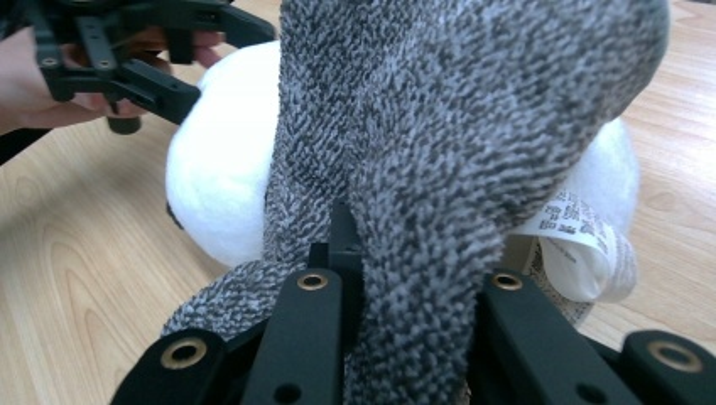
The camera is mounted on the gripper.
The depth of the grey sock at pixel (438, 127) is 7.3 cm.
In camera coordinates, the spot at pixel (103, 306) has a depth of 25.7 cm.
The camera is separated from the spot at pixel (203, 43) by 25.2 cm.
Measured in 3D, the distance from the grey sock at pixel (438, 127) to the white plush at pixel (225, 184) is 11.5 cm.
